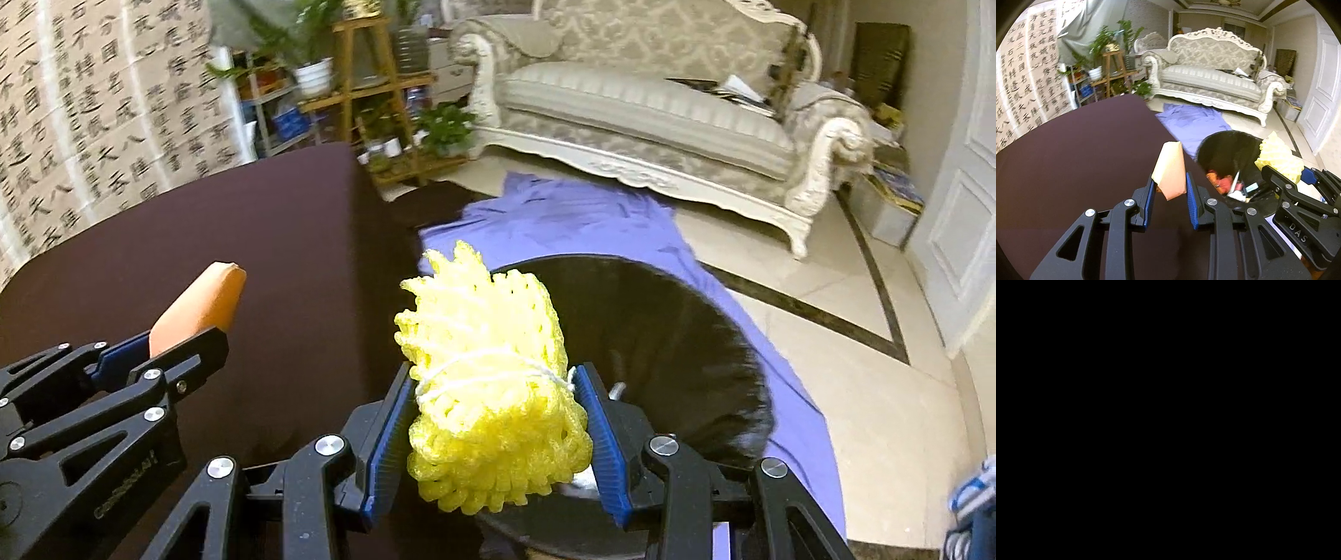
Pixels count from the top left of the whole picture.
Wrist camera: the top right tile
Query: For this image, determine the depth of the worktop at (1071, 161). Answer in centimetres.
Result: About 18.3 cm
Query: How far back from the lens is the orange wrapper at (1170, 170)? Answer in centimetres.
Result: About 10.8 cm
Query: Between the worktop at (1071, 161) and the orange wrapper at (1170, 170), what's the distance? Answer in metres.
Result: About 0.189 m
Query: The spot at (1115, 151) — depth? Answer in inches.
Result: About 8.1 in
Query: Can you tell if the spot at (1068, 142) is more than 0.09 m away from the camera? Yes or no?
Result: Yes
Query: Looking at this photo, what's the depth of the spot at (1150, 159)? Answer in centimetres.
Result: About 19.8 cm
